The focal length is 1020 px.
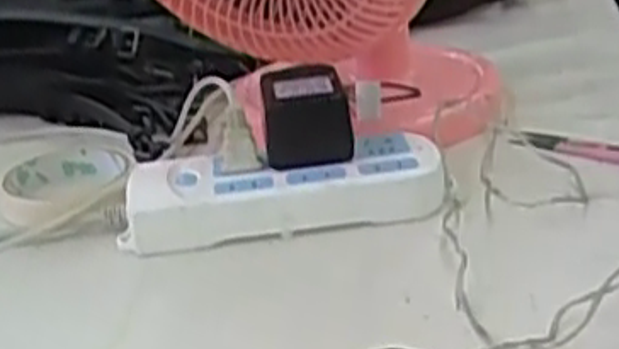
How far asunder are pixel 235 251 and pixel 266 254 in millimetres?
17

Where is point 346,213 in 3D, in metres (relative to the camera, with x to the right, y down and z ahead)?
(0.021, 0.022, 0.581)

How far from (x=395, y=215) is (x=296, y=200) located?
0.057m

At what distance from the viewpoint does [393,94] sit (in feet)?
2.205

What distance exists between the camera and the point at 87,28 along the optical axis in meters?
0.822

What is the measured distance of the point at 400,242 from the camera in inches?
22.23

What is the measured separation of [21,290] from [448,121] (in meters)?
0.296

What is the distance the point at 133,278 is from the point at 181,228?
38mm

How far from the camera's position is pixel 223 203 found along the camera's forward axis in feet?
1.876

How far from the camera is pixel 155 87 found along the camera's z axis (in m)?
0.796

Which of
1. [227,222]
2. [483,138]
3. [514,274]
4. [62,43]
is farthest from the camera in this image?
[62,43]

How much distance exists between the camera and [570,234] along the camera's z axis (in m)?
0.540

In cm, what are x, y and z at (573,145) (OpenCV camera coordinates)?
(16.5, -1.8, 64.1)

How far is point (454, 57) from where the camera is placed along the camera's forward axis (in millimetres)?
792

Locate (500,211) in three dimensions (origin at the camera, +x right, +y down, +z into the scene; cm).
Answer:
(10.5, 2.1, 56.2)

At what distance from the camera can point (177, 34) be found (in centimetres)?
82.5

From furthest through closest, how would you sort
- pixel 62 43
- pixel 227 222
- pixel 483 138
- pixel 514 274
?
pixel 62 43 > pixel 483 138 > pixel 227 222 > pixel 514 274

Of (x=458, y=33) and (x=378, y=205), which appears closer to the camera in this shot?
(x=378, y=205)

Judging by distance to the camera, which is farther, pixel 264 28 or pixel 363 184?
pixel 264 28

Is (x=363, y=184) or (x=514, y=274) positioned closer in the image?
(x=514, y=274)

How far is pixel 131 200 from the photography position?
59.3 centimetres

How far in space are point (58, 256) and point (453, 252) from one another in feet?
0.745

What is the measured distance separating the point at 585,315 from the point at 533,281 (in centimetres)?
5.7
